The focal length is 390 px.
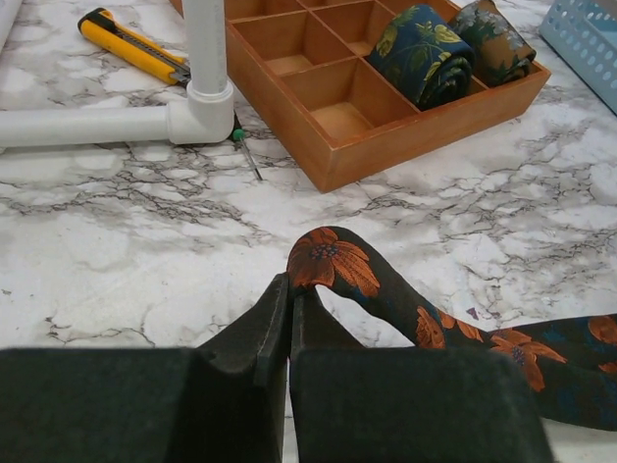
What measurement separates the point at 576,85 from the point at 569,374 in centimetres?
40.0

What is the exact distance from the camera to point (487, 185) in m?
0.34

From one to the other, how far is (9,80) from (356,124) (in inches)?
11.99

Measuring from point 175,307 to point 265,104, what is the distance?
0.611 feet

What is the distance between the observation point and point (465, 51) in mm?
297

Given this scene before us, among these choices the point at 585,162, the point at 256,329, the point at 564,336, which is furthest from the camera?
the point at 585,162

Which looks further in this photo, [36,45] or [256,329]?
[36,45]

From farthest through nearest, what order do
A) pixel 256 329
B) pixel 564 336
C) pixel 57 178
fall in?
pixel 57 178, pixel 564 336, pixel 256 329

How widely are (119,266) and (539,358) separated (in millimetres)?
252

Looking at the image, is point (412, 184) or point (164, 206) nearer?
point (164, 206)

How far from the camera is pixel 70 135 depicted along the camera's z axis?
0.919 feet

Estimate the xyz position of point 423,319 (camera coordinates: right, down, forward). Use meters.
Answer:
(0.044, 0.034, 0.148)

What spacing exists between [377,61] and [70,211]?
0.877ft

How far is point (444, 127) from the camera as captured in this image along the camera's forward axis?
330 millimetres

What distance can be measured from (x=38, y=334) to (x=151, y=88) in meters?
0.23

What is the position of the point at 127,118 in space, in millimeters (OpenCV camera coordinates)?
(-136, -85, 287)

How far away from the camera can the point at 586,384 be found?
0.675 ft

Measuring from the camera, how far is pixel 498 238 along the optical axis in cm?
30.2

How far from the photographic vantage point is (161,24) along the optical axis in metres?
0.41

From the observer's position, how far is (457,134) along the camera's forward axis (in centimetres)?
35.4

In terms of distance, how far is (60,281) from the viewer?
23.6 centimetres

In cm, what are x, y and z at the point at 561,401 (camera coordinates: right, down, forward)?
(13.3, 8.9, 19.7)

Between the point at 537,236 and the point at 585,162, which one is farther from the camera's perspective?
the point at 585,162
